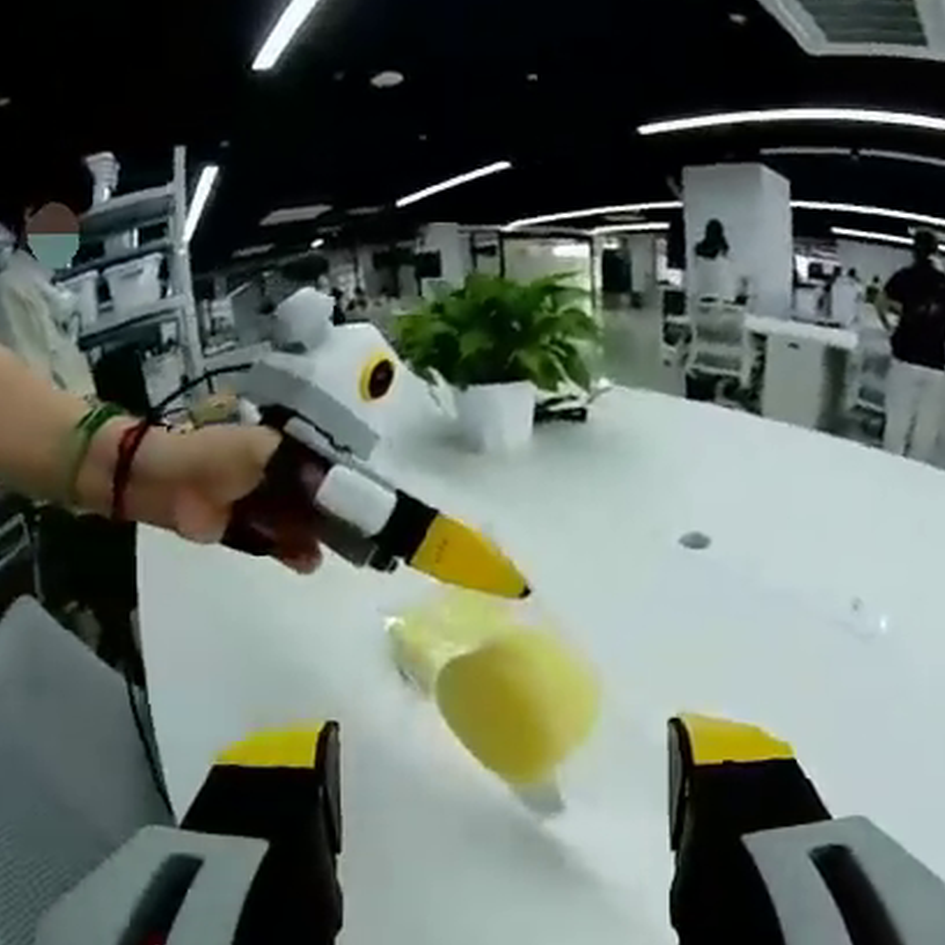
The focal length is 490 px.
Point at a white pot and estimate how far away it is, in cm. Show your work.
Position in the image: (496, 413)
Edge pixels: (457, 418), (533, 418)
Size in the image = 533 - 457 = 76 px
Real size ≈ 13.8 cm
Depth = focal length · real size / size in the image = 490 · 13.8 / 76 = 89.0 cm
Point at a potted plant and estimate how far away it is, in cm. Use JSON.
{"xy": [503, 339], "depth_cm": 76.3}
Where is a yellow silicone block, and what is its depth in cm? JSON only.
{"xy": [517, 698], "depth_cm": 20.8}
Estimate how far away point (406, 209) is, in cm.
521.3
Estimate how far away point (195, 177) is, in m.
3.033
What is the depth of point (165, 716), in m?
0.349
